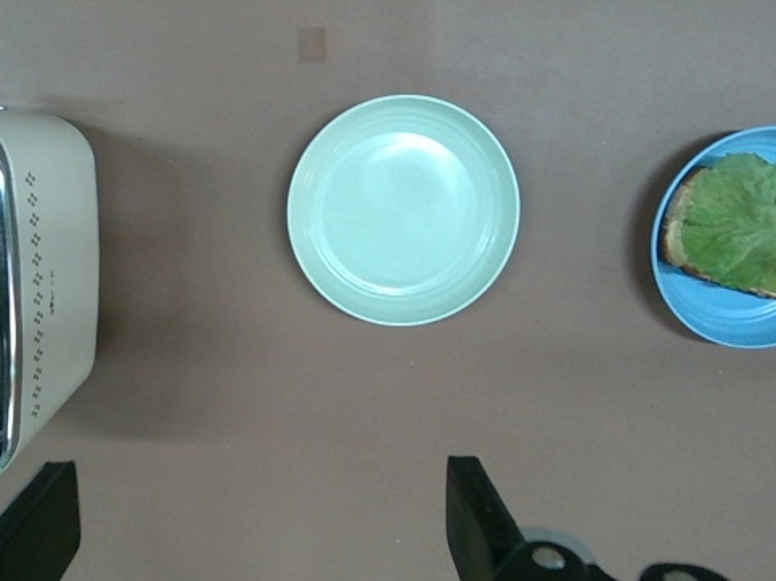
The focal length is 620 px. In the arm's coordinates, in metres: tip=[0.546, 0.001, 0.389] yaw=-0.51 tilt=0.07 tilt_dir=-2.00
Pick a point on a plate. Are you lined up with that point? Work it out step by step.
Plate: at (402, 206)
Going straight down, the gripper lands at: (291, 240)
Gap right in the picture ≈ 0.098 m
Gap up in the picture ≈ 0.026 m
Picture right, in the arm's axes = (cos(yaw), sin(yaw)) = (cos(-0.51), sin(-0.51)) = (0.873, -0.488)
Picture up, in the arm's axes = (-sin(yaw), cos(yaw)) = (0.488, 0.873)
Move = gap right × picture right + gap up × picture up = 0.098 × (0.873, -0.488) + 0.026 × (0.488, 0.873) = (0.098, -0.025) m
New position = tip + move = (0.546, 0.001) + (0.098, -0.025) = (0.644, -0.024) m
Distance to move = √(0.098² + (-0.025)²) = 0.101 m
Lined up (within 0.02 m)? 0.101 ≥ 0.02, so no
